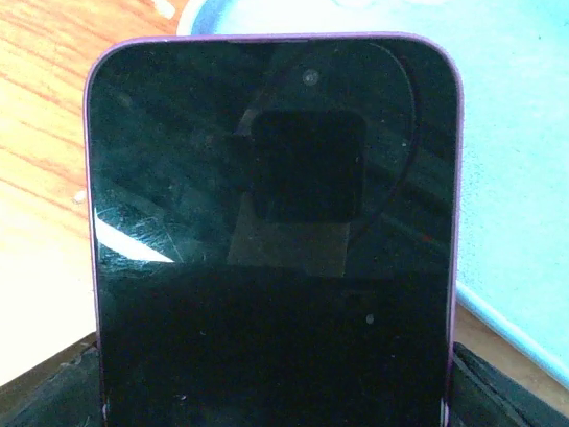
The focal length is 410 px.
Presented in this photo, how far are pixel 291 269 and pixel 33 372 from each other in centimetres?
4.9

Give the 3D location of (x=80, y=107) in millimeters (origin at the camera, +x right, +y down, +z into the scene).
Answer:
(-49, -25, 96)

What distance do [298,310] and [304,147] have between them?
3.1 cm

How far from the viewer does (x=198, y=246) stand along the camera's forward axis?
77 mm

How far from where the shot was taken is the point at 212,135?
7.6 cm

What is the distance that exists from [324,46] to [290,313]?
50 millimetres

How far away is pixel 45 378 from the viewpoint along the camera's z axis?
0.220 feet

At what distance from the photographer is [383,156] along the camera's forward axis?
0.247 ft

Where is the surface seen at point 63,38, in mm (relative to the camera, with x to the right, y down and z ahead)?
(-53, -42, 95)

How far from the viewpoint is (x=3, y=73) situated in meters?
0.09

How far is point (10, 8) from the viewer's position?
94 millimetres

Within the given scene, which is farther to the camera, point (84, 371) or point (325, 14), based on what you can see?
point (325, 14)

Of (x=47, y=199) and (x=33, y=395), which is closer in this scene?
(x=33, y=395)

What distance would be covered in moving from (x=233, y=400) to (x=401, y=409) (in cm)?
3.3

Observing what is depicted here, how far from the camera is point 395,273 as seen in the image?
0.08m

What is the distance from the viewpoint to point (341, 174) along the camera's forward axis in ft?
0.25

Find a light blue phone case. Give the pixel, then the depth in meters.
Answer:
(522, 166), 0.100 meters
